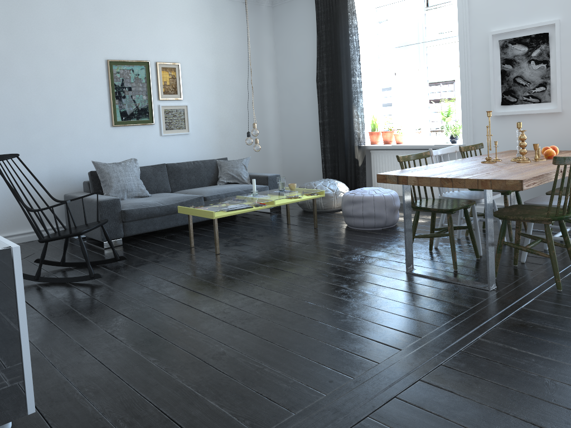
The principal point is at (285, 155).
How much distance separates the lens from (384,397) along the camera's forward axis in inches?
76.8

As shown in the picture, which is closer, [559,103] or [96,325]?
[96,325]

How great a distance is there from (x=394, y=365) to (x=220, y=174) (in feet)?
15.0

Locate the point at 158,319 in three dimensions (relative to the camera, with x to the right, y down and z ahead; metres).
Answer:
(-0.75, 0.97, 2.92)

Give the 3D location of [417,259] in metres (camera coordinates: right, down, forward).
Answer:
(1.03, 0.81, 3.83)

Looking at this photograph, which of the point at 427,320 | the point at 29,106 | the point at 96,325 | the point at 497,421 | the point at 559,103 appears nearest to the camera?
the point at 497,421

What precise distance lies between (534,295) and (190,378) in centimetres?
206

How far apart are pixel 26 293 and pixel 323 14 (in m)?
4.98

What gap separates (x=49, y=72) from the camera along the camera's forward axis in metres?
5.53

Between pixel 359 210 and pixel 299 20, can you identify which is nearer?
pixel 359 210

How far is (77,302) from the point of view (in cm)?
330

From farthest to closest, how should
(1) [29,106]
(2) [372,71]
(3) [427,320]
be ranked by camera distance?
(2) [372,71]
(1) [29,106]
(3) [427,320]

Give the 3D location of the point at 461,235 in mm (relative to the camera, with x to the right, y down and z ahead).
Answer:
(1617, 733, 4498)

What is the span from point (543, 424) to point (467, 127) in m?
4.13

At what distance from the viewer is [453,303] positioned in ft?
9.48

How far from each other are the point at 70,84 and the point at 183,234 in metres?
2.22

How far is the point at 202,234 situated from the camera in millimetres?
5204

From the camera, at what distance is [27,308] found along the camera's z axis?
324 centimetres

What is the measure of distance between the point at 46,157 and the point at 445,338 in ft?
15.5

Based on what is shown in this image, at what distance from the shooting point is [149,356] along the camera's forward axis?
7.99ft

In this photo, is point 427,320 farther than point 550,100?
No

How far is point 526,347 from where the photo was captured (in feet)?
7.52

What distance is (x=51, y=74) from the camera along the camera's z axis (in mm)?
5544
